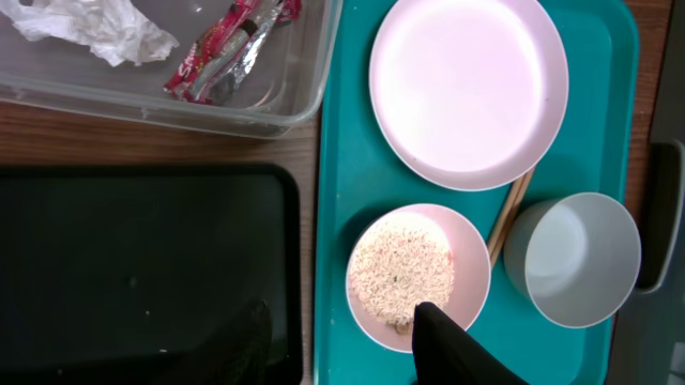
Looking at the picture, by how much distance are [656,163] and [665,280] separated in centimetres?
12.1

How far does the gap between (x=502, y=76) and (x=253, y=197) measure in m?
0.253

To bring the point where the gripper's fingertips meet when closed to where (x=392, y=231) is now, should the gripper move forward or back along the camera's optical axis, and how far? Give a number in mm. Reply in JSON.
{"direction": "forward", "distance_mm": 207}

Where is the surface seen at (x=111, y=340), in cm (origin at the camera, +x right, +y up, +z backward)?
(-18.7, -11.8, -27.6)

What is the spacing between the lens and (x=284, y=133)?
0.291m

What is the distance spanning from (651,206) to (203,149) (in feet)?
1.464

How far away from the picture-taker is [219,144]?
0.925 ft

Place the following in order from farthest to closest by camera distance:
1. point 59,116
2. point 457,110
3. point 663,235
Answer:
1. point 663,235
2. point 457,110
3. point 59,116

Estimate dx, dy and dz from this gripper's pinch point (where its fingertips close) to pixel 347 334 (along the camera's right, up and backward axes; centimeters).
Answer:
(0.4, -9.3, -21.8)

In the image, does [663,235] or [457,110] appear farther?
[663,235]

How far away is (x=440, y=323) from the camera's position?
0.256 ft

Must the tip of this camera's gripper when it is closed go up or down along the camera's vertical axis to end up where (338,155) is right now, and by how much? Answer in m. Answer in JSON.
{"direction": "up", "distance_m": 0.067}

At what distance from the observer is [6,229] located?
25.7 cm

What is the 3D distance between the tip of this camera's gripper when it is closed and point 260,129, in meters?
0.215

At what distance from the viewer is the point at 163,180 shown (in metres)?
0.275

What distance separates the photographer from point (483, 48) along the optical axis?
0.319 meters

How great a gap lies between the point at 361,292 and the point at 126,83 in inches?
9.80

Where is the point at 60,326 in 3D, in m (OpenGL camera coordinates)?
(-0.221, -0.104, -0.268)

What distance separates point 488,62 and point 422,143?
10.1 centimetres

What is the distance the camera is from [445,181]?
30.9 cm

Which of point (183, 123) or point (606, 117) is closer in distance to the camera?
point (183, 123)

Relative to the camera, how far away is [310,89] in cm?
19.6

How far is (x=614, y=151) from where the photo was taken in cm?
34.8

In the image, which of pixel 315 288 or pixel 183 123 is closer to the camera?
pixel 183 123

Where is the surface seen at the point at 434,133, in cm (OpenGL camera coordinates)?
(8.1, 5.5, -31.4)

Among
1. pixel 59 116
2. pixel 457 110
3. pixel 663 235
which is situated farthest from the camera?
pixel 663 235

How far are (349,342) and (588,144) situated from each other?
306 millimetres
